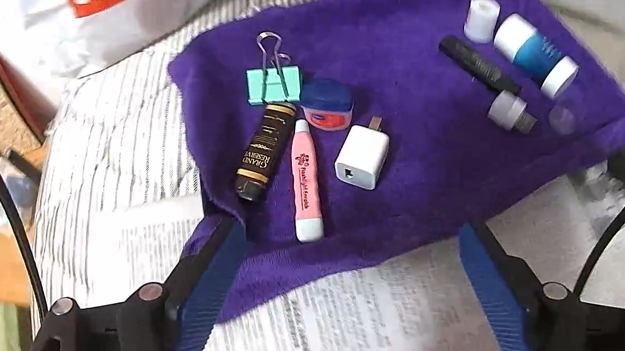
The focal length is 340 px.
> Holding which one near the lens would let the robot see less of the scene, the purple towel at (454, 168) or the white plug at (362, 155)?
the purple towel
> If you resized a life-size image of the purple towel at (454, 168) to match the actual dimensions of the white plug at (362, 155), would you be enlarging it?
no
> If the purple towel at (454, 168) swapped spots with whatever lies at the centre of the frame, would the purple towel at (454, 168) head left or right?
left
